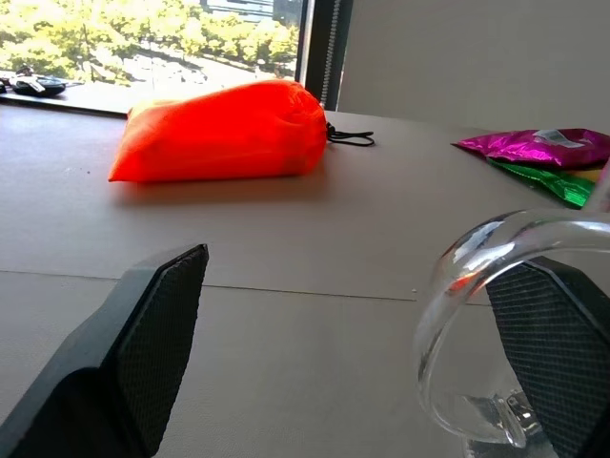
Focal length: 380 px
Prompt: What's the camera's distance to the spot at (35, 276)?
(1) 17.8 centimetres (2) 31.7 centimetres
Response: 1

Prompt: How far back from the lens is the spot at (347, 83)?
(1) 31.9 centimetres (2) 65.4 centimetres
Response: 2

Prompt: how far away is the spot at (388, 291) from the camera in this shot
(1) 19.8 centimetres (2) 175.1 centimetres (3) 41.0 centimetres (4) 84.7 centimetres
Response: 1

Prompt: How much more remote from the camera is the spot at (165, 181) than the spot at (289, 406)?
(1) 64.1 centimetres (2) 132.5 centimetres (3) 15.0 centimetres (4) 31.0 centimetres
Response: 3

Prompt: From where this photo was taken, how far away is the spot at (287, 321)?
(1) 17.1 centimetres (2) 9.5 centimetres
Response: 1

